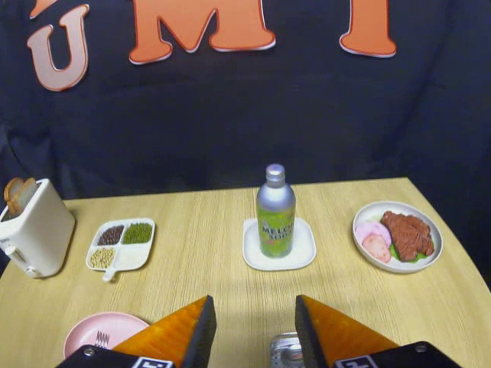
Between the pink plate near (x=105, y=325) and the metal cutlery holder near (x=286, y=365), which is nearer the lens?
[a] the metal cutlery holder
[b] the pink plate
a
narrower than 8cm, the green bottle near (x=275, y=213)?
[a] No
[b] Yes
b
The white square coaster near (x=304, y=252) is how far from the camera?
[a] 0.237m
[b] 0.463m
b
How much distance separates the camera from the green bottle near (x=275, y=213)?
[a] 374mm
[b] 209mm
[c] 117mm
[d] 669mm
a
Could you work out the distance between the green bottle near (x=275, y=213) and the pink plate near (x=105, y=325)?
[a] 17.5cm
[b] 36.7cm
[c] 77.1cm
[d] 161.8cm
b
